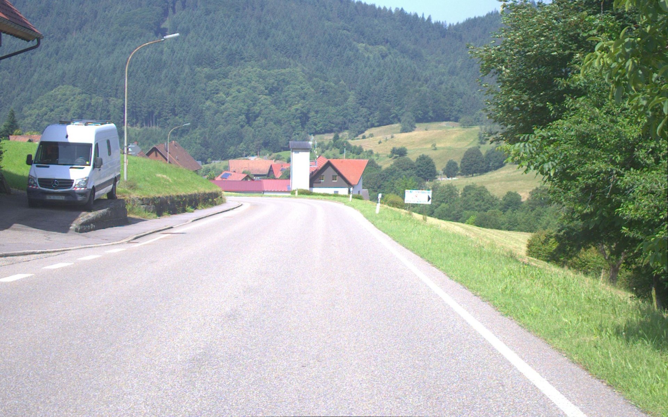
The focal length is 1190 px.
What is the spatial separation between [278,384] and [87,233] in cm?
2348

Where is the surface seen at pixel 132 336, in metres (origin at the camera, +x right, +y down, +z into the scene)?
(-1.92, 1.27, 11.50)

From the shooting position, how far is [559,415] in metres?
7.87

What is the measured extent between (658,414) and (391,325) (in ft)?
16.3

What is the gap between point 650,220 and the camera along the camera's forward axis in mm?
21140

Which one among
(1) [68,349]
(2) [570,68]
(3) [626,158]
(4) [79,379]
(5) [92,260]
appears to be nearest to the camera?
(4) [79,379]

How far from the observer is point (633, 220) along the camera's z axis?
21676 mm

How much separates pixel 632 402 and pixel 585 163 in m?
14.8

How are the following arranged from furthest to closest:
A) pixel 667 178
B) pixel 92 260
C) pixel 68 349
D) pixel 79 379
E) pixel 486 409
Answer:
pixel 92 260 → pixel 667 178 → pixel 68 349 → pixel 79 379 → pixel 486 409

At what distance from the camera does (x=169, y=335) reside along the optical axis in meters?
11.7

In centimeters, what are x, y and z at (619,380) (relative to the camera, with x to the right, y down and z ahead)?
(222, 135, 917)

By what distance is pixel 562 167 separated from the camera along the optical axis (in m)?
22.4

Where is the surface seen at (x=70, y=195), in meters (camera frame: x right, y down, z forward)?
(-7.86, -0.26, 35.85)

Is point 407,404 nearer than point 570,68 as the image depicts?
Yes

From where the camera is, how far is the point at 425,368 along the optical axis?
978cm

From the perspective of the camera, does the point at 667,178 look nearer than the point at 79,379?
No

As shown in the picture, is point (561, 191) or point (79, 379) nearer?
point (79, 379)

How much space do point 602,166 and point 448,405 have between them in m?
13.2

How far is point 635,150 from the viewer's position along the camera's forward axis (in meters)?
20.5

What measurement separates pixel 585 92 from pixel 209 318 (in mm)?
12821

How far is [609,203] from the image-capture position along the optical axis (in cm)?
2196

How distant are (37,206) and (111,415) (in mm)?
29636

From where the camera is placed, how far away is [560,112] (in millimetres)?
24140
